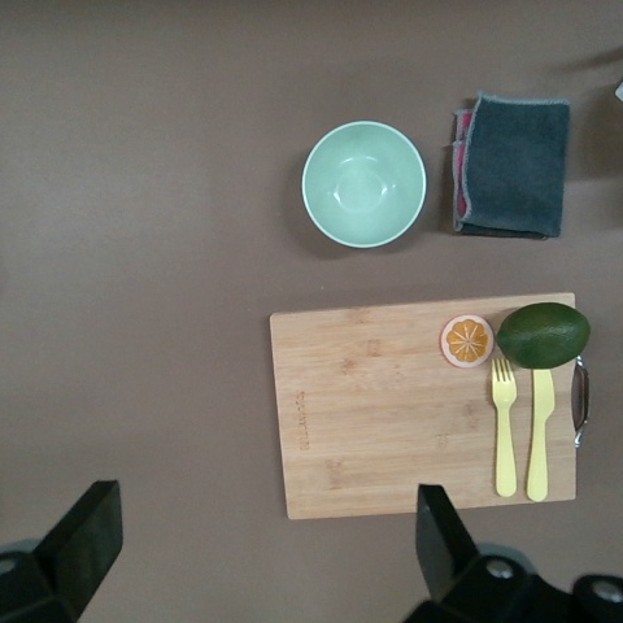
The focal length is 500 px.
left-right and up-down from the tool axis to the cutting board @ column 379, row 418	right by 9.5 centimetres; down by 10.2 centimetres
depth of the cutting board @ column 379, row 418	55.7 centimetres
